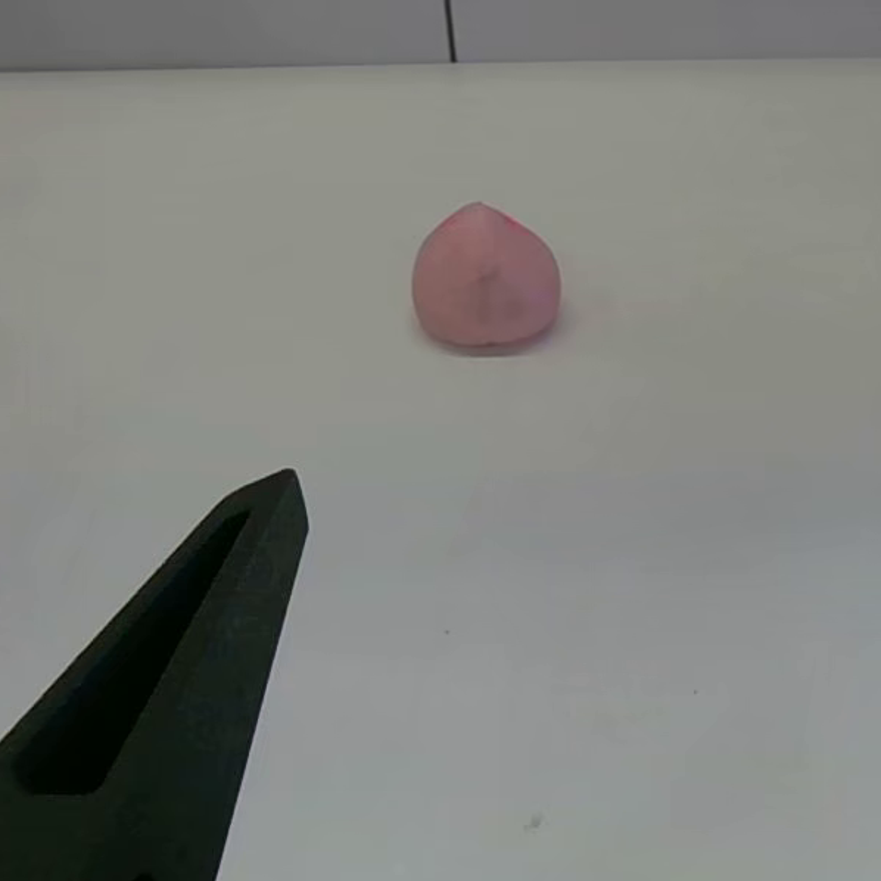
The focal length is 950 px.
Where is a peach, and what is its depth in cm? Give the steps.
Position in the image: (488, 279)
Endpoints: (411, 278), (560, 278)
Size in the image = 560 - 411 = 149 px
True size ≈ 6.4 cm
Depth = focal length · true size / size in the image = 950 · 6.4 / 149 = 40.8 cm
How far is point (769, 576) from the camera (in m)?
0.320
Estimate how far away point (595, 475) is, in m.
0.357
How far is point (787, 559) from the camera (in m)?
0.325
